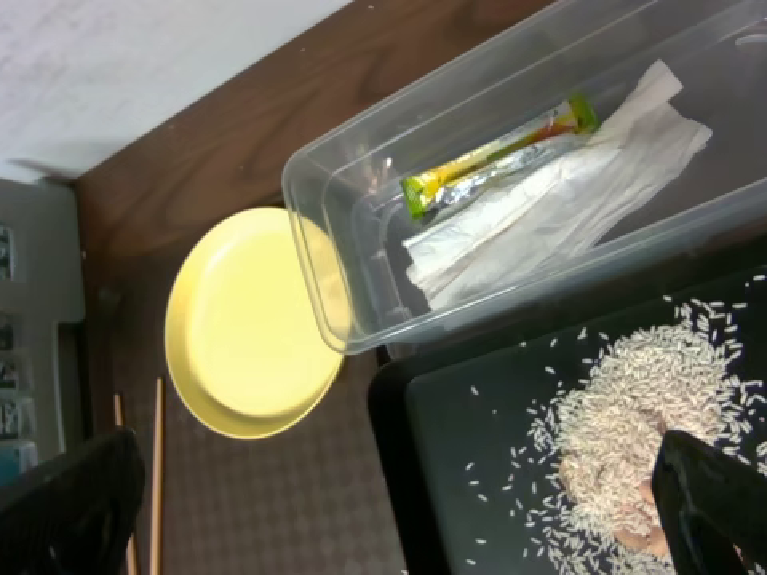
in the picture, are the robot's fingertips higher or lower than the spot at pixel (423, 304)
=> In the picture, the robot's fingertips appear lower than the spot at pixel (423, 304).
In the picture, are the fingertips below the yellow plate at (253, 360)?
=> Yes.
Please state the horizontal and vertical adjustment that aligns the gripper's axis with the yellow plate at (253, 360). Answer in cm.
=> It's 11.7 cm left and 16.4 cm down.
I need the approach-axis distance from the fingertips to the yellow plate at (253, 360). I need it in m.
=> Roughly 0.293 m ahead of the tips.
